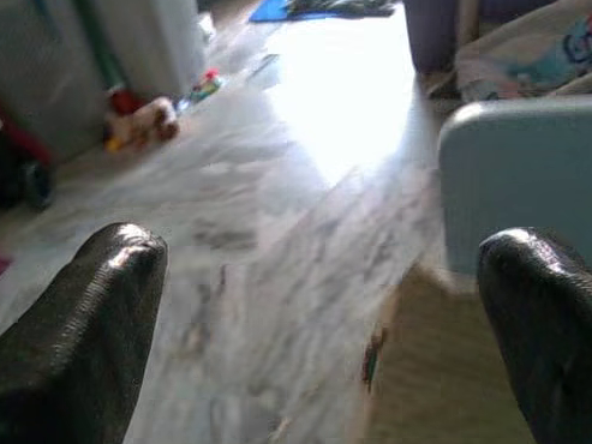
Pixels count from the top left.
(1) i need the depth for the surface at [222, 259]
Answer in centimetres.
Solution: Estimated at 121.8 cm.
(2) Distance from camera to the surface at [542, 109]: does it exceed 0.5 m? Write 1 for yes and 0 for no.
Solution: 0
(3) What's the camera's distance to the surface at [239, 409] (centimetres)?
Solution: About 92.9 cm from the camera.
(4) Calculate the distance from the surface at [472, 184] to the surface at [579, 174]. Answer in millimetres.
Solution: ~84 mm
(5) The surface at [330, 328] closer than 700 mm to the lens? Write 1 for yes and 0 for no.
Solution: 0
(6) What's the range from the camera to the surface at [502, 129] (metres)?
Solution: I'd say 0.403 m.
